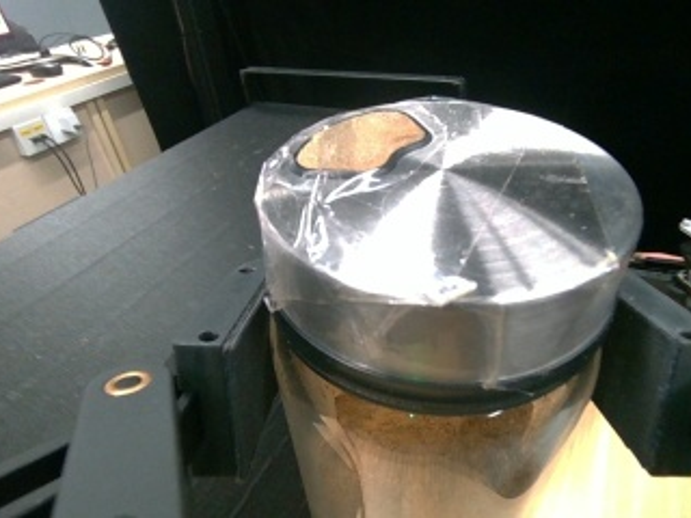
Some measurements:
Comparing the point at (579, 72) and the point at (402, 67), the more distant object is the point at (402, 67).
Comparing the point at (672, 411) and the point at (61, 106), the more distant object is the point at (61, 106).
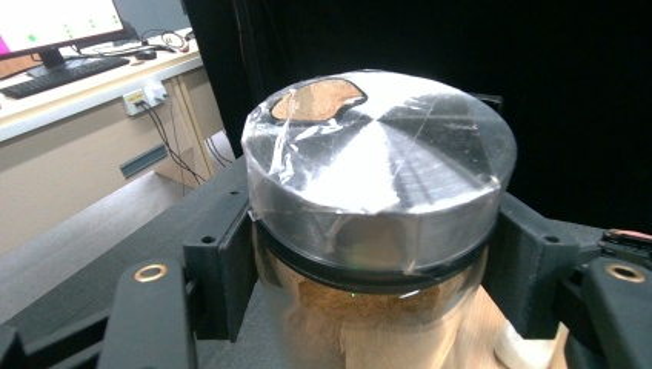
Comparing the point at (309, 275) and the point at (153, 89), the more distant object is the point at (153, 89).
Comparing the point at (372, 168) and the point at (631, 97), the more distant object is the point at (631, 97).
